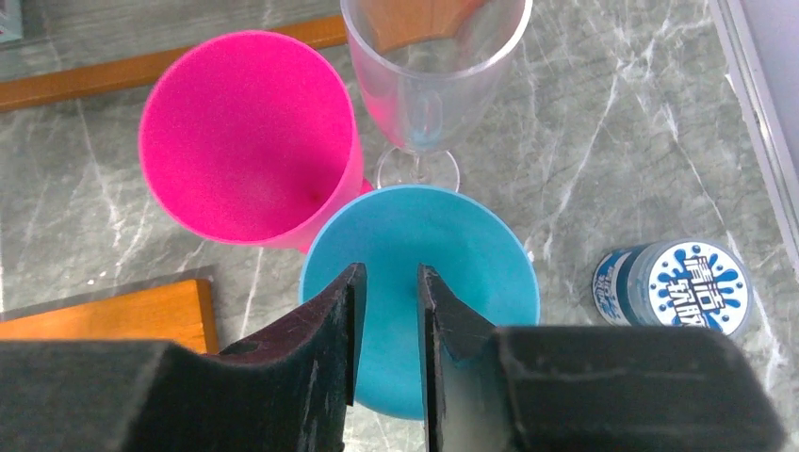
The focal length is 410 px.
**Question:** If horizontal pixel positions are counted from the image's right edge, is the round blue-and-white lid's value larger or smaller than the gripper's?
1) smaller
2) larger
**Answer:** 1

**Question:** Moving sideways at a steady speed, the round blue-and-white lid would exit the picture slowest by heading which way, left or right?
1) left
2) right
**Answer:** 1

